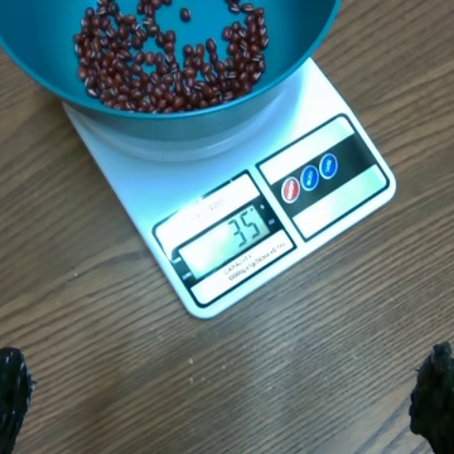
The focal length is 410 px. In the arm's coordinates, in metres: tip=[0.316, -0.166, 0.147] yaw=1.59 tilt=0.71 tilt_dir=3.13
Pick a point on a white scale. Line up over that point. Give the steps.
White scale: pixel (235, 209)
Going straight down, the gripper lands at: (219, 349)
Gap right in the picture: about 0.009 m
Gap up in the picture: about 0.081 m
Picture right, in the arm's axes = (cos(yaw), sin(yaw)) = (cos(1.59), sin(1.59)) = (-0.019, 1.000)
Picture up, in the arm's axes = (-sin(yaw), cos(yaw)) = (-1.000, -0.019)
Move = gap right * picture right + gap up * picture up = 0.009 * (-0.019, 1.000) + 0.081 * (-1.000, -0.019) = (-0.081, 0.007) m
New position = tip + move = (0.316, -0.166) + (-0.081, 0.007) = (0.235, -0.159) m
Length of the move = sqrt((-0.081)^2 + 0.007^2) = 0.081 m
Lined up before moving (within 0.02 m)? 0.081 >= 0.02, so no
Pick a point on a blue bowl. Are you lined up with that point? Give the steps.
Blue bowl: pixel (33, 24)
Going straight down, the gripper lands at: (219, 349)
Gap right in the picture: about -0.098 m
Gap up in the picture: about 0.160 m
Picture right, in the arm's axes = (cos(yaw), sin(yaw)) = (cos(1.59), sin(1.59)) = (-0.019, 1.000)
Picture up, in the arm's axes = (-sin(yaw), cos(yaw)) = (-1.000, -0.019)
Move = gap right * picture right + gap up * picture up = -0.098 * (-0.019, 1.000) + 0.160 * (-1.000, -0.019) = (-0.158, -0.101) m
New position = tip + move = (0.316, -0.166) + (-0.158, -0.101) = (0.158, -0.267) m
Length of the move = sqrt((-0.158)^2 + (-0.101)^2) = 0.188 m
Lined up (within 0.02 m)? 0.188 >= 0.02, so no
